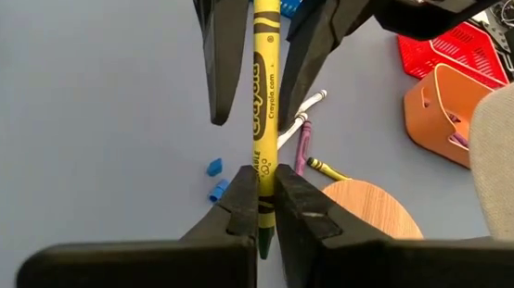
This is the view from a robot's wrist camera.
Q1. For the fingers to point straight at the yellow crayon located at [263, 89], how much horizontal and vertical travel is needed, in cm? Answer in a sentence.
A1. Adjust 0.1 centimetres to the left and 3.4 centimetres up.

